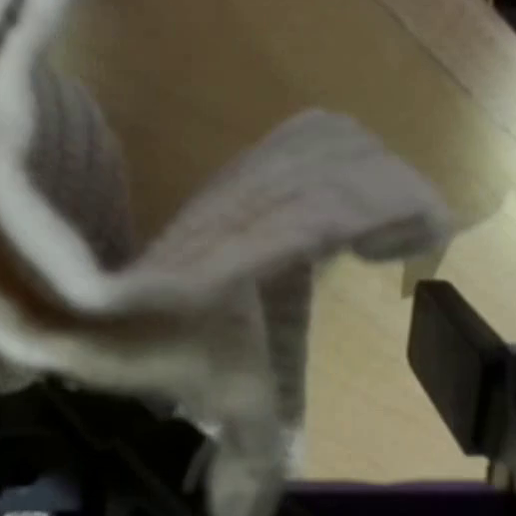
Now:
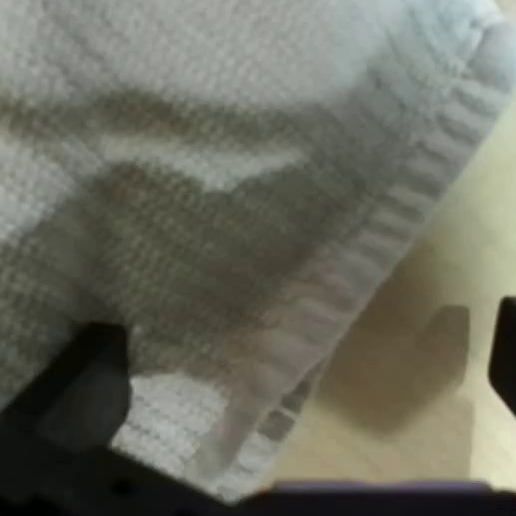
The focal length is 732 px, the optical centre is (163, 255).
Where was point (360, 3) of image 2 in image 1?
out of view
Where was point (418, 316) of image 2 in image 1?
out of view
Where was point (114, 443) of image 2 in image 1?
on the gripper
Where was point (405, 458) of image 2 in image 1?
out of view
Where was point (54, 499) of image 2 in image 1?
on the gripper
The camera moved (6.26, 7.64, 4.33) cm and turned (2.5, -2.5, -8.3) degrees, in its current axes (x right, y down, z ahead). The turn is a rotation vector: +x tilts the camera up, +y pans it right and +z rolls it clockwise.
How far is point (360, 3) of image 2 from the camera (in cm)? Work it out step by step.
In image 1: out of view, so can't triangulate
Depth ≈ 14.7 cm
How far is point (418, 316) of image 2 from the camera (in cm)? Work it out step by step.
In image 1: out of view, so can't triangulate
Depth ≈ 17.2 cm
